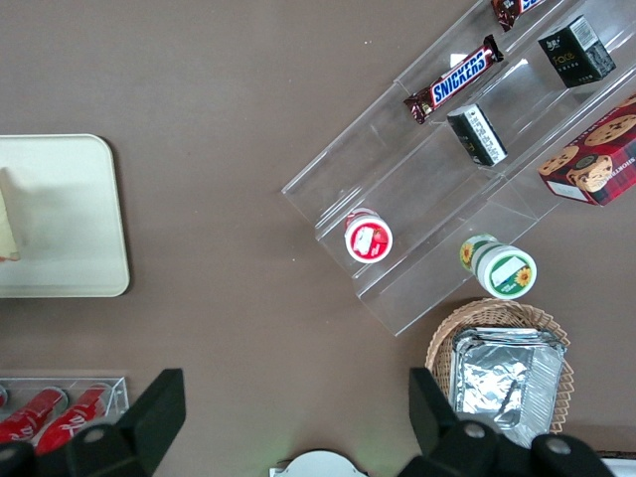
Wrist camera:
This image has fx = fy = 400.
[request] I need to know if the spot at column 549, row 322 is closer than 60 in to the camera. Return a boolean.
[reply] True
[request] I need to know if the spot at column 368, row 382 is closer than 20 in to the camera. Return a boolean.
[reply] False
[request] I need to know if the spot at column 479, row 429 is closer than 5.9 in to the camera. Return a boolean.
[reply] True
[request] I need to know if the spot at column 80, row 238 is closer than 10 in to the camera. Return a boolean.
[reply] False
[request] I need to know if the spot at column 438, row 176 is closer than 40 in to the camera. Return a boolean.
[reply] True
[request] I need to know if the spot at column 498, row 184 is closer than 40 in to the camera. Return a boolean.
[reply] True
